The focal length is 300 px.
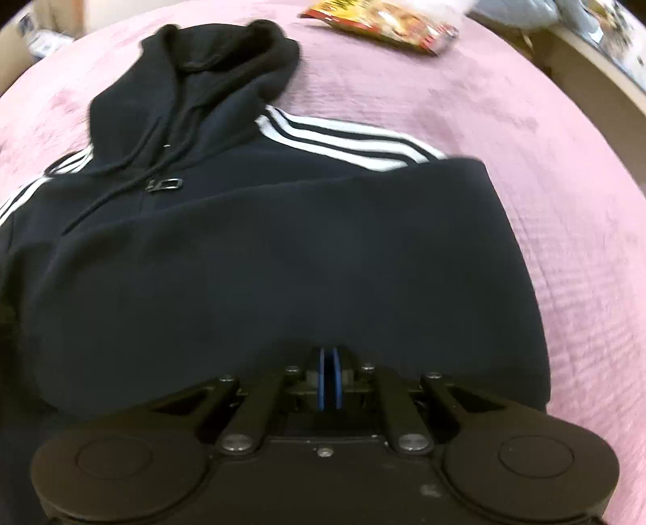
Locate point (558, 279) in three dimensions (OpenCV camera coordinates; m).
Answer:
(0.250, -0.007, 0.254)

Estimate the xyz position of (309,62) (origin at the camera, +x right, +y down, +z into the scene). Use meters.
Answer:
(-0.029, -0.357, 0.382)

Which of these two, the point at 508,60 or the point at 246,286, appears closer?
the point at 246,286

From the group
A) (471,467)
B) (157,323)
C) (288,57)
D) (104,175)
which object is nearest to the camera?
(471,467)

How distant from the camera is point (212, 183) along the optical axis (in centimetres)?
23.9

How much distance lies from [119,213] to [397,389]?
0.272 metres

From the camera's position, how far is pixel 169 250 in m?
0.167

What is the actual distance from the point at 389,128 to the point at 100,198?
0.328 m

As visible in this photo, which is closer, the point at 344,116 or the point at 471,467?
the point at 471,467

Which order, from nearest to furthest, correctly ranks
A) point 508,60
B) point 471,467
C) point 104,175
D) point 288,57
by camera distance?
point 471,467 < point 104,175 < point 288,57 < point 508,60

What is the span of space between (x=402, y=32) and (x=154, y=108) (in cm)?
42.9

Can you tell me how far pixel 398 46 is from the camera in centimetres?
45.4

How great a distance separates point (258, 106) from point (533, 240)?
33.4cm

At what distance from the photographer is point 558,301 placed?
242 mm

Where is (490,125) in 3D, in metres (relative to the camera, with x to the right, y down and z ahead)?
(0.249, -0.244, 0.360)

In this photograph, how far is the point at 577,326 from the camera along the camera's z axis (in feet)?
0.766

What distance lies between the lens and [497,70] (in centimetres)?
50.6

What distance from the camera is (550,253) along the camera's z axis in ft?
0.875

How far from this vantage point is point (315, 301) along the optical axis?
0.160 metres

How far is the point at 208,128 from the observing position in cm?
26.6

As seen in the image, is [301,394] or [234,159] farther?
[234,159]

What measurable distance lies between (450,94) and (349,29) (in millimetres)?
242

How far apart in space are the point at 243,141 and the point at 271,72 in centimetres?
11.9
